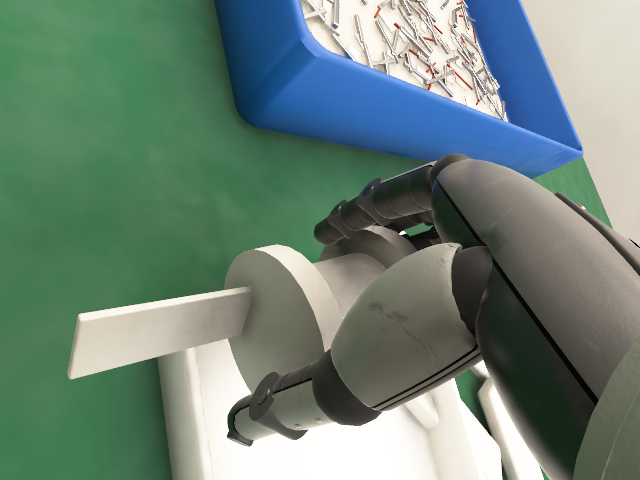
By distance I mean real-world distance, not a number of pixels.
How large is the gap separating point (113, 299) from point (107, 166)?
7.9cm

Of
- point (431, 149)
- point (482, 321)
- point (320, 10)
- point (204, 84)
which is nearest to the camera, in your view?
point (482, 321)

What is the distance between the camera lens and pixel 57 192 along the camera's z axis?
215 millimetres

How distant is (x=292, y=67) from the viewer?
0.263m

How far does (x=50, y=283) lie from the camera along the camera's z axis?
0.655ft

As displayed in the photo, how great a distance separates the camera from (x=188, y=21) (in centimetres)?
31.4

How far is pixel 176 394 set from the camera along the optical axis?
7.68 inches

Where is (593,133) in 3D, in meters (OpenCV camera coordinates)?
(0.710, -0.276, 1.044)

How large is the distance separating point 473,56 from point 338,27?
12.42 inches

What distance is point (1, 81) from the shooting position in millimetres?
216

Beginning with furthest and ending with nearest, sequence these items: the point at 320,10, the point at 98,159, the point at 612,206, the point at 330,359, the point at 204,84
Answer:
the point at 612,206 > the point at 320,10 > the point at 204,84 > the point at 98,159 > the point at 330,359

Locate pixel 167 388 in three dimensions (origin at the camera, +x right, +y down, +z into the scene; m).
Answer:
(-0.077, 0.075, 0.204)

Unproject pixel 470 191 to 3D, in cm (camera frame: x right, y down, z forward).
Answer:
(3.4, -1.1, 9.0)

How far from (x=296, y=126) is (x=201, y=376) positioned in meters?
0.202

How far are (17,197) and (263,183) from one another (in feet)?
0.501

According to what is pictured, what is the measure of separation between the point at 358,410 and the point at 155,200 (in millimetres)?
204

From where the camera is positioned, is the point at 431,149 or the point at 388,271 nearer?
the point at 388,271

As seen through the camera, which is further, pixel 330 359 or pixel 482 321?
pixel 330 359

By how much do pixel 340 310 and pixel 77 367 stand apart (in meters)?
0.084

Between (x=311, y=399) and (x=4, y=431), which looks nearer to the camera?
(x=311, y=399)

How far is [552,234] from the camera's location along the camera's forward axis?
2.68 inches

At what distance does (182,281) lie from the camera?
0.242m

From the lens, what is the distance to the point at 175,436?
0.197 metres
